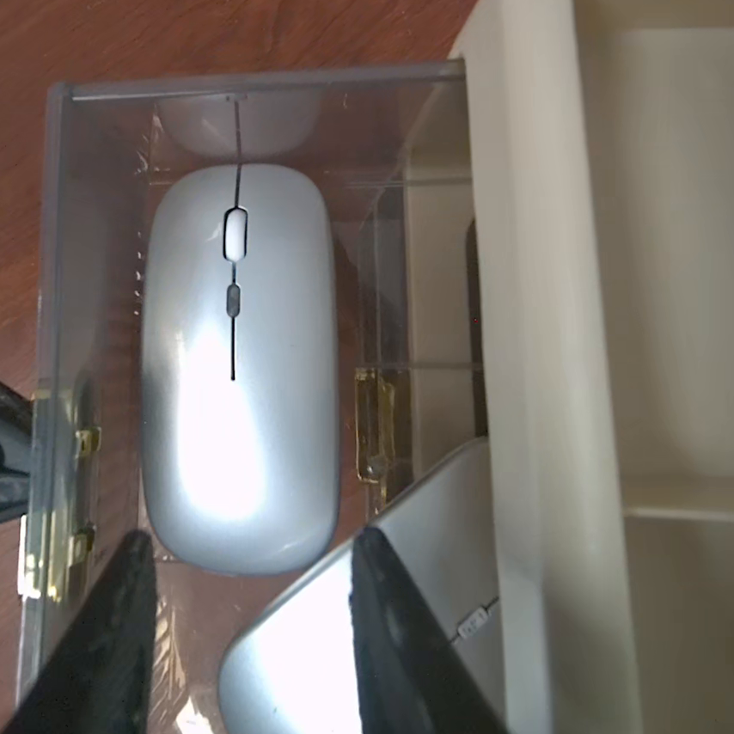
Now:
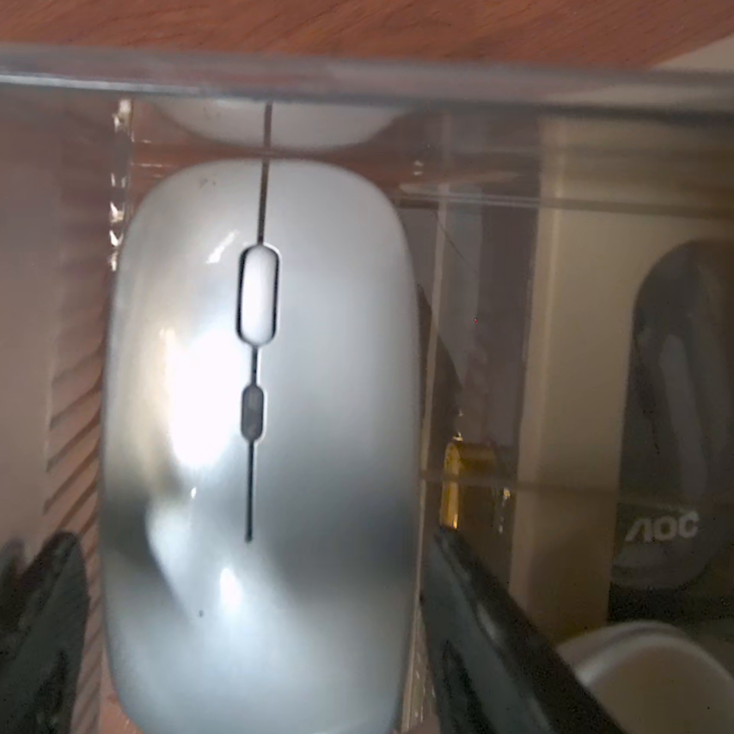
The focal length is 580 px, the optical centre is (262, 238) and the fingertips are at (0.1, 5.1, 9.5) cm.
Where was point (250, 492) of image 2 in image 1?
[233, 349]
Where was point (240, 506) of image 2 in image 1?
[227, 358]
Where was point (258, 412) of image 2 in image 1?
[237, 300]
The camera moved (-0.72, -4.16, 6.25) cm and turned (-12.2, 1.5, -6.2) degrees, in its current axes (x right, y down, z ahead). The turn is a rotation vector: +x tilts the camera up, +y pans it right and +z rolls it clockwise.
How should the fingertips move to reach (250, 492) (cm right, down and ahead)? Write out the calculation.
Match in image 1: (233, 349)
Lens distortion: small
Without the rotation = (233, 349) rotated by (12.2, -1.5, 6.2) degrees = (213, 220)
Parallax in y = 220 - 492 = -272 px
Pixels from centre = 220 - 238 = -18 px
Depth = (focal length * move down - pixels from centre * move ahead) / parallax = (580 * (-4.16) - (-18) * 6.25) / (-272) = (-2412.8 - (-112.5)) / (-272) = -2300.3 / (-272) = 8.5 cm
Right of the camera ~ -0.2 cm
Down from the camera ~ 3.5 cm
From the fingertips = (right, down, depth) - fingertips = (-0.2, 3.5, 8.5) - (0.1, 5.1, 9.5) = (-0.3, -1.6, -1.0) cm
Would the fingertips close on that exact spot? no
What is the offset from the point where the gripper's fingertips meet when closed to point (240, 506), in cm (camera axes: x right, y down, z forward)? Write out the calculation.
Match in image 1: (227, 358)
Lens distortion: small
Without the rotation = (227, 358) rotated by (12.2, -1.5, 6.2) degrees = (207, 228)
Parallax in y = 228 - 506 = -278 px
Pixels from centre = 228 - 238 = -10 px
Depth = (focal length * move down - pixels from centre * move ahead) / parallax = (580 * (-4.16) - (-10) * 6.25) / (-278) = (-2412.8 - (-62.5)) / (-278) = -2350.3 / (-278) = 8.5 cm
Right of the camera ~ -0.3 cm
Down from the camera ~ 3.7 cm
From the fingertips = (right, down, depth) - fingertips = (-0.3, 3.7, 8.5) - (0.1, 5.1, 9.5) = (-0.4, -1.4, -1.0) cm
Would the fingertips close on that exact spot? maybe
